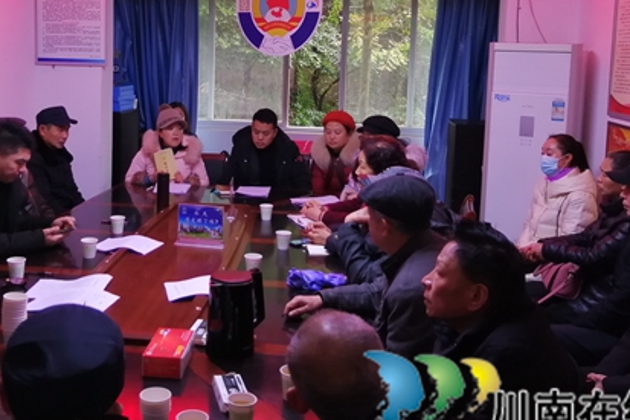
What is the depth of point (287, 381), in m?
1.939
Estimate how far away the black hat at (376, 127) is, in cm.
467.3
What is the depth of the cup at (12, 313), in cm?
225.2
